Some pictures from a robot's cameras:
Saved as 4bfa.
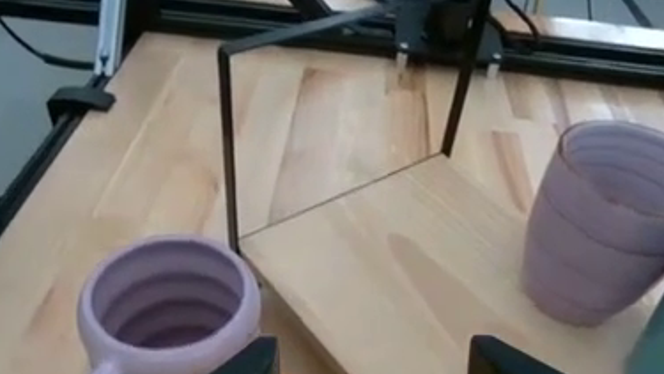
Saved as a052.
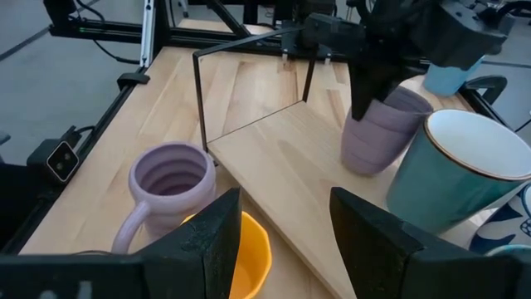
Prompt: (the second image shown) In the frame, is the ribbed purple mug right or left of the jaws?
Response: Right

